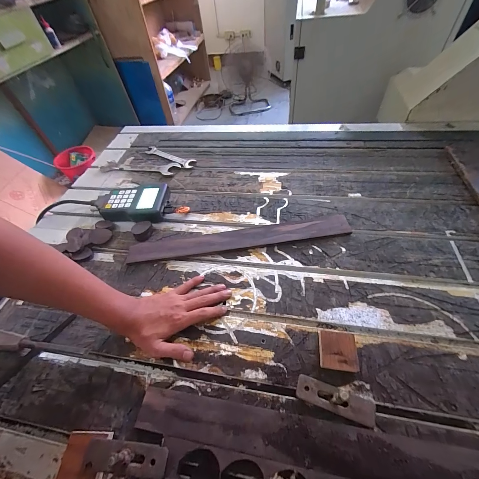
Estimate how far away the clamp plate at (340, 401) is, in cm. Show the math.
Opposite edges: (297, 383), (375, 415)
Actual size across the line of sight ≈ 11.2 cm
Size in pixels = sqrt((375 - 297)^2 + (415 - 383)^2) = 84 px
Focal length ≈ 240 px
Depth = focal length * actual size / size in pixels = 240 * 11.2 / 84 = 32.0 cm
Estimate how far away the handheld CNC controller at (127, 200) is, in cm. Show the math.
Opposite edges: (94, 204), (169, 197)
Actual size across the line of sight ≈ 18.2 cm
Size in pixels = sqrt((169 - 94)^2 + (204 - 197)^2) = 75 px
Depth = focal length * actual size / size in pixels = 240 * 18.2 / 75 = 58.2 cm
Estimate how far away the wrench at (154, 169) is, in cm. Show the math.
Opposite edges: (99, 167), (180, 169)
Actual size across the line of sight ≈ 24.1 cm
Size in pixels = sqrt((180 - 99)^2 + (169 - 167)^2) = 81 px
Depth = focal length * actual size / size in pixels = 240 * 24.1 / 81 = 71.4 cm
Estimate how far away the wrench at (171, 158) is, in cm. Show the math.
Opposite edges: (146, 150), (193, 165)
Actual size across the line of sight ≈ 14.9 cm
Size in pixels = sqrt((193 - 146)^2 + (165 - 150)^2) = 49 px
Depth = focal length * actual size / size in pixels = 240 * 14.9 / 49 = 73.0 cm
